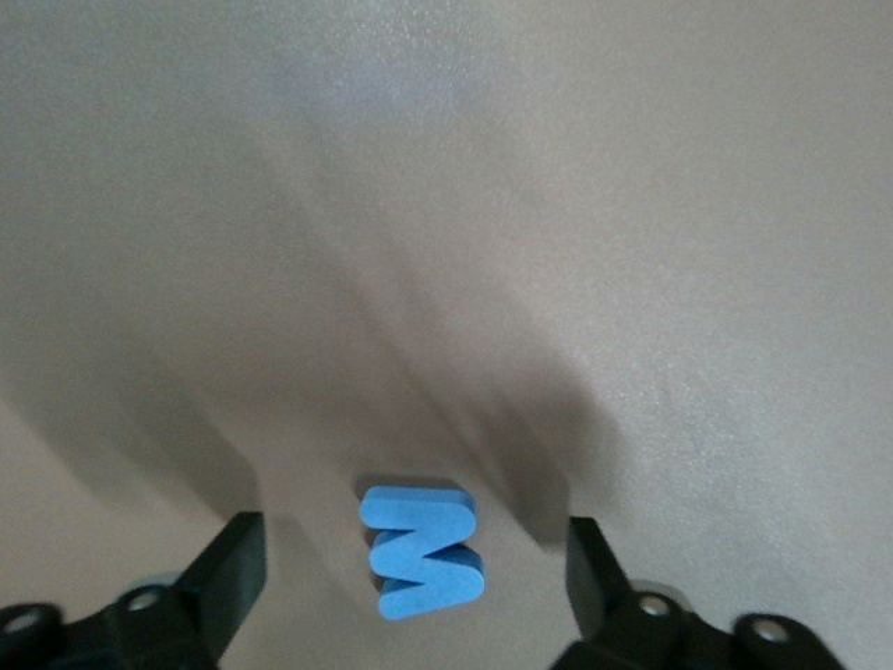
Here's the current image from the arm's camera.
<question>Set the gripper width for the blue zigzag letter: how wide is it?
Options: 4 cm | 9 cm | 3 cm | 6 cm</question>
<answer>3 cm</answer>
